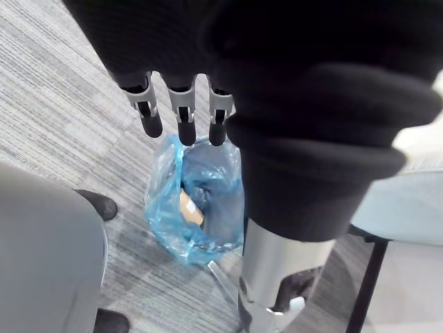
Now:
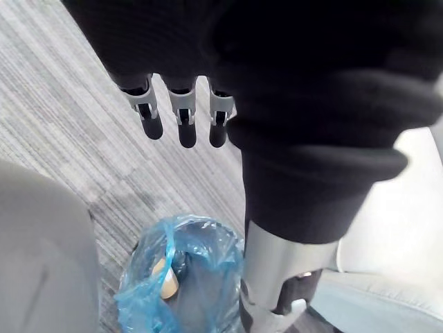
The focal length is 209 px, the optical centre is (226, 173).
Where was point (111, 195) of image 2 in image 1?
[121, 147]
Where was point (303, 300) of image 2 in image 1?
on the gripper
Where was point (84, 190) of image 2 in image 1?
[94, 146]
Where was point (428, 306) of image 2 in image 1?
out of view
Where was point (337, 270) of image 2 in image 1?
hidden
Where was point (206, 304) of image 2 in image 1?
[232, 221]
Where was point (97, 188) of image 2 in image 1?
[105, 142]
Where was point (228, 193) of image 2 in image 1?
hidden
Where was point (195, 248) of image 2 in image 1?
[210, 174]
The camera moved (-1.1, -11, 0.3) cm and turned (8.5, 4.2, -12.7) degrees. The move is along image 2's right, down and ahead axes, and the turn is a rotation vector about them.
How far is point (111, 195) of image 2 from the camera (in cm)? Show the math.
In image 1: (121, 147)
Lens distortion: small
Without the rotation = (121, 147) rotated by (-8.5, -4.2, 12.7) degrees = (108, 153)
Parallax in y = 153 - 195 = -42 px
Pixels from centre = 153 - 173 = -20 px
Depth = (focal length * move down - pixels from centre * move ahead) / parallax = (209 * (-11) - (-20) * 0.3) / (-42) = (-2299 - (-6)) / (-42) = -2293 / (-42) = 54.6 cm
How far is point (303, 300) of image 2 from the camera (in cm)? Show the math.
In image 1: it moves with the camera, so can't triangulate
Estimated depth ~ 9.1 cm
